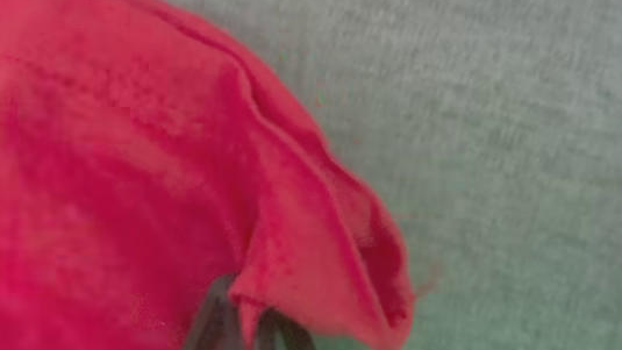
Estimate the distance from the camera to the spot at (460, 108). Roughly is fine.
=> I'd estimate 4 inches.
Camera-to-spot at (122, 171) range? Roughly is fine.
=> It's roughly 4 inches from the lens.
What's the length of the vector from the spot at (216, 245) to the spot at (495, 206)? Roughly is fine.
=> ~2 inches
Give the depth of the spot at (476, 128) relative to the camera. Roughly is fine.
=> Depth: 4 inches.
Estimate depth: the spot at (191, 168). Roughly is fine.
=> About 4 inches from the camera.
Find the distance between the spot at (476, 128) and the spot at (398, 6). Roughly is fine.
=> My estimate is 1 inch.
